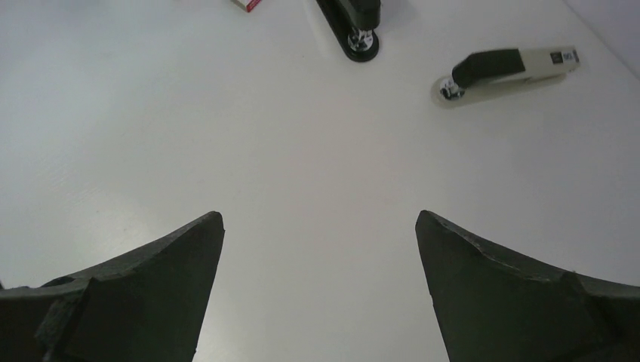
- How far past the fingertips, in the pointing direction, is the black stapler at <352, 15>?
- Estimated 10.0 in.
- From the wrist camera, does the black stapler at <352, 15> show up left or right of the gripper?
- Pretty sure it's right.
